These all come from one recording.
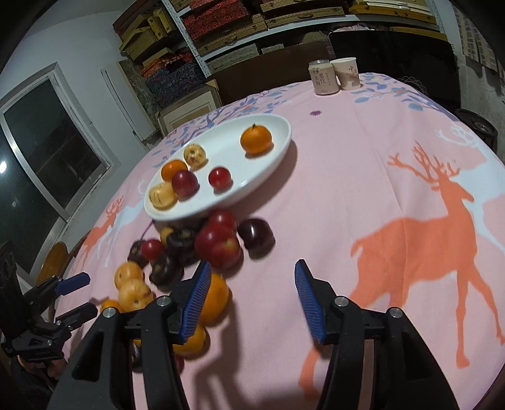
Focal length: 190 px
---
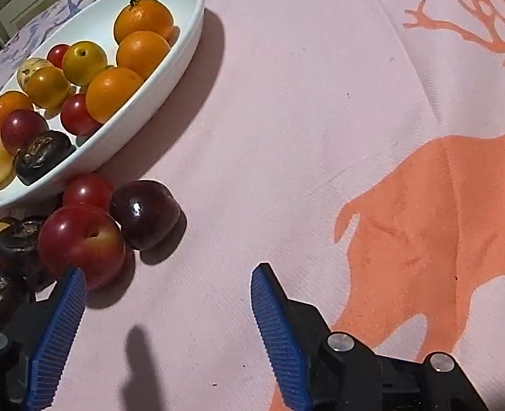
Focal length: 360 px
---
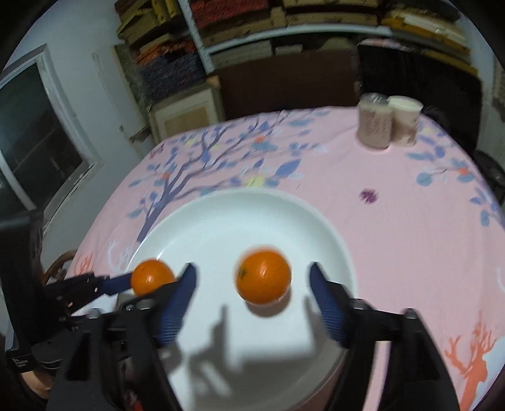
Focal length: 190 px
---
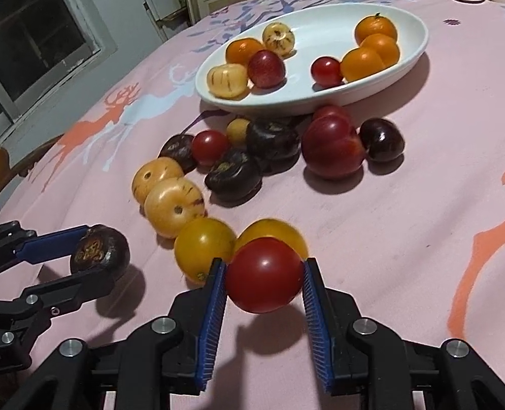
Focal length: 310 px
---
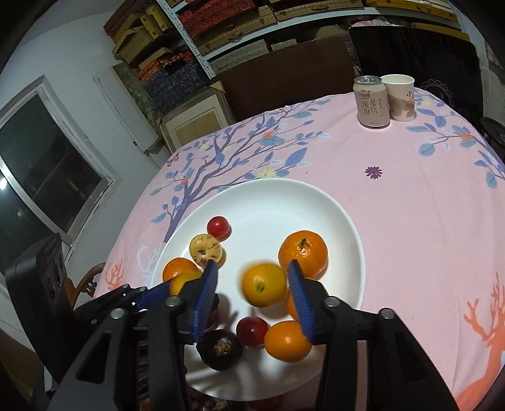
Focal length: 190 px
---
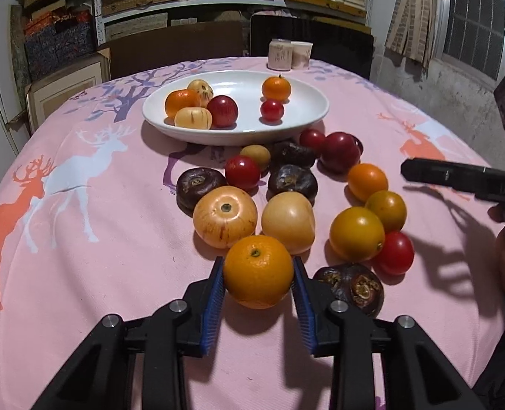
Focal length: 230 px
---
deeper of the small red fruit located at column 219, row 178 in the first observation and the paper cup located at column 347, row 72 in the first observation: The paper cup.
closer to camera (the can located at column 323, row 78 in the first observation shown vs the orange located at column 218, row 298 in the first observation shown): The orange.
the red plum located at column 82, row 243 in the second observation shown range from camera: 14.0 cm.
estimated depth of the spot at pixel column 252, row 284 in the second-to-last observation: 14.2 cm.
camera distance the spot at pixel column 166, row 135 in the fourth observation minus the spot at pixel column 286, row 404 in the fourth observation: 21.1 cm.
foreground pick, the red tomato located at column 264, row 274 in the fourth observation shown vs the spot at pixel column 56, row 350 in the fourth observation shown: The spot at pixel column 56, row 350 in the fourth observation shown.
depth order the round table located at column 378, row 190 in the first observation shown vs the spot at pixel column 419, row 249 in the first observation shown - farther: The round table located at column 378, row 190 in the first observation shown.
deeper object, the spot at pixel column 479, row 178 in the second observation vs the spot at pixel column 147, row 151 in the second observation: The spot at pixel column 147, row 151 in the second observation.
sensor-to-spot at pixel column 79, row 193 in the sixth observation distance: 17.8 cm.
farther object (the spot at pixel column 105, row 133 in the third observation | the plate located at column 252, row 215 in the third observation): The spot at pixel column 105, row 133 in the third observation.
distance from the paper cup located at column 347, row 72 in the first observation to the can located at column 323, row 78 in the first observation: 6.6 cm.
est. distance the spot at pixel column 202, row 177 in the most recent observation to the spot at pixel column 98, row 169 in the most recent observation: 13.7 cm.
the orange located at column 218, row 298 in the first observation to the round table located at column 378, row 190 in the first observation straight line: 17.4 cm.
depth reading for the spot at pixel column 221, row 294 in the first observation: 13.9 cm.
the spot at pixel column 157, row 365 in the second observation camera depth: 12.9 cm.
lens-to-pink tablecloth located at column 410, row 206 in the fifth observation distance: 17.3 cm.
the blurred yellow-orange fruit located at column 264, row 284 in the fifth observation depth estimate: 14.0 cm.
